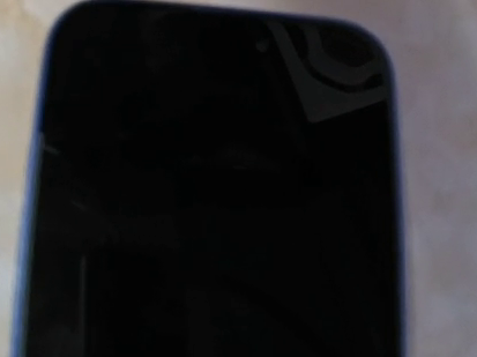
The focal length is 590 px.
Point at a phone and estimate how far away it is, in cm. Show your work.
Location: (213, 224)
Edges: (28, 190), (397, 190)
Size in the image = 397 - 28 = 369 px
True size ~ 7.1 cm
Distance = focal length * true size / size in the image = 590 * 7.1 / 369 = 11.4 cm
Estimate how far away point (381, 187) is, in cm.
11.3
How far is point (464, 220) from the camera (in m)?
0.123
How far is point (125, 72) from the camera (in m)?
0.112
